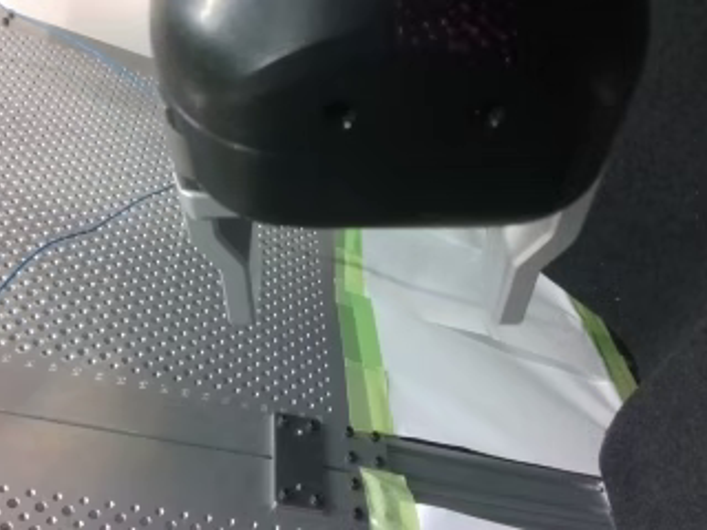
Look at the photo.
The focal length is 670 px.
the green tape at pixel column 354, row 332 z-depth: 31.8 inches
direct distance the green tape at pixel column 354, row 332–the point at column 67, row 78: 22.3 inches
the point at column 96, row 191 range from camera: 31.7 inches
deeper object, the point at column 62, row 500 vs the point at column 67, row 78: The point at column 67, row 78
camera depth of the point at column 681, row 449: 27.0 inches
the point at column 281, row 281 depth (from camera): 32.4 inches
